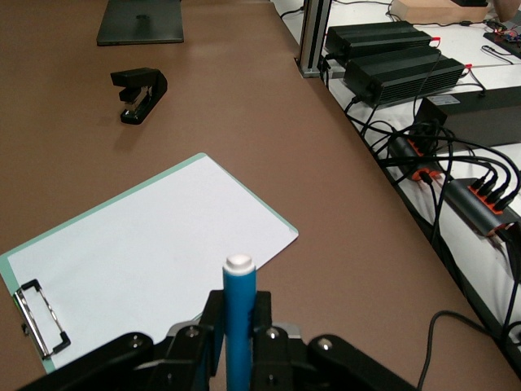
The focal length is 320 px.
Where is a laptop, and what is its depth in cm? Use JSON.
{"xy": [133, 22], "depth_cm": 86.1}
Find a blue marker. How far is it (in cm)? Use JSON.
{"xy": [239, 274], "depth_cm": 14.9}
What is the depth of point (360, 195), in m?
0.485
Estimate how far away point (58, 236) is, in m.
0.402
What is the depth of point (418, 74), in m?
0.658
